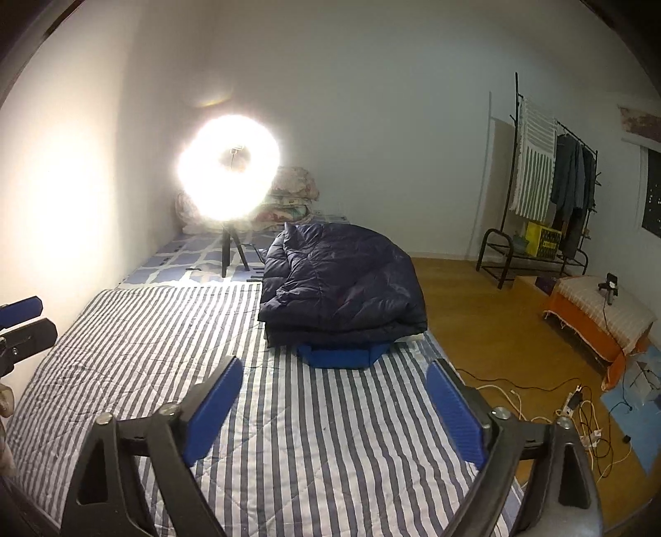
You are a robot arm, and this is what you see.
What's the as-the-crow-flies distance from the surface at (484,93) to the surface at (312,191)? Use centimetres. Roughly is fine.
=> about 164 centimetres
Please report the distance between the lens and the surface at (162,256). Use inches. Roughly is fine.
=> about 33 inches
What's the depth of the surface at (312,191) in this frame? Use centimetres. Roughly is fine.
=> about 120 centimetres
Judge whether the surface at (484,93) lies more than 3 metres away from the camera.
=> no
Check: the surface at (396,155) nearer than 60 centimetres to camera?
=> no
